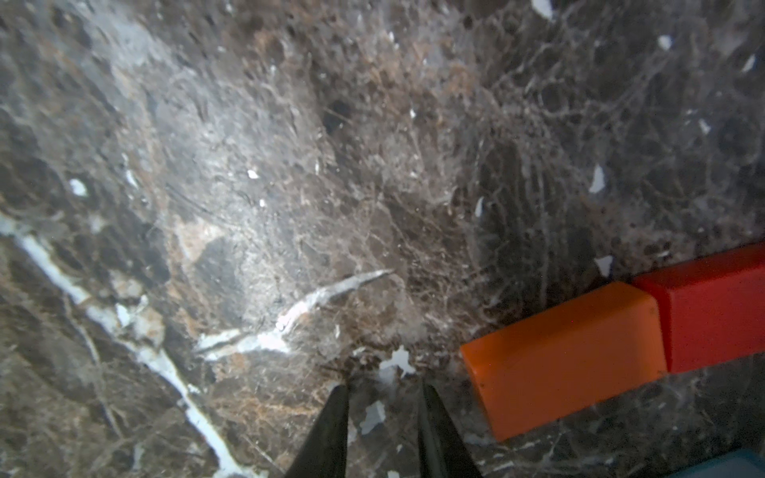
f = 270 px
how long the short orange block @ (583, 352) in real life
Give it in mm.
61 millimetres
